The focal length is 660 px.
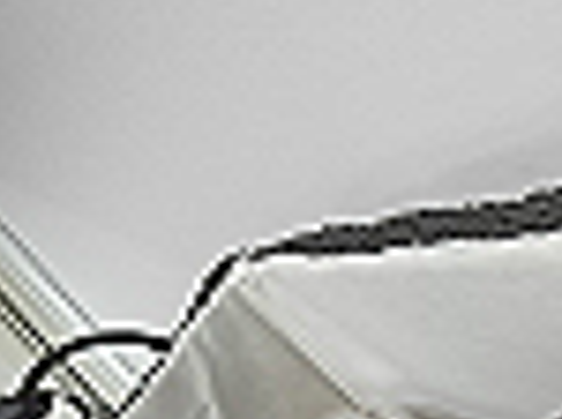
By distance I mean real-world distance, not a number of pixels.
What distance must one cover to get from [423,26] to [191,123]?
352mm

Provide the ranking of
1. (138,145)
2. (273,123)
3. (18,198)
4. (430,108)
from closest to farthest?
(430,108)
(273,123)
(138,145)
(18,198)

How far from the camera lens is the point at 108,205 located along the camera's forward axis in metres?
1.04

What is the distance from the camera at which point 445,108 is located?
48.6cm

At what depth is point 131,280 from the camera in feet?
3.89

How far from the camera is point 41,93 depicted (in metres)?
0.96

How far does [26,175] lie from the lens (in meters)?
1.20

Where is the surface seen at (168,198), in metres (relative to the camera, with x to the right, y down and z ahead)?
(-0.147, -0.014, 0.895)

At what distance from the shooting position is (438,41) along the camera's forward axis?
455 mm

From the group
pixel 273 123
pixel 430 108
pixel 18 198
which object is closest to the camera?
pixel 430 108

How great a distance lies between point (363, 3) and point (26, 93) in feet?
2.15

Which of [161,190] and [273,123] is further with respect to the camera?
[161,190]

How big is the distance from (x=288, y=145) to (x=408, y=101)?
171mm

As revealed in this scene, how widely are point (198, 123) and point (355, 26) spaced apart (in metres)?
0.28

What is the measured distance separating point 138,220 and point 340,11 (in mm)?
584

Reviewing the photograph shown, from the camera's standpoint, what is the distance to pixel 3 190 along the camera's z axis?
4.396ft

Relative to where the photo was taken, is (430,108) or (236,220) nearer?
(430,108)

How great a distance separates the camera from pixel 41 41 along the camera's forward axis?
2.848 ft

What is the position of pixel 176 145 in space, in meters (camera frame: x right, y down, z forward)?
(-0.121, -0.075, 0.797)

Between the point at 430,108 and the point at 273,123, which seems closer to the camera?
the point at 430,108

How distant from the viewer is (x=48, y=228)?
129.9cm

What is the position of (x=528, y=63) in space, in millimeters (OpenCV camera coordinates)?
(161, -95, 415)

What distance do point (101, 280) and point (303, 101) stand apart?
81.9 cm
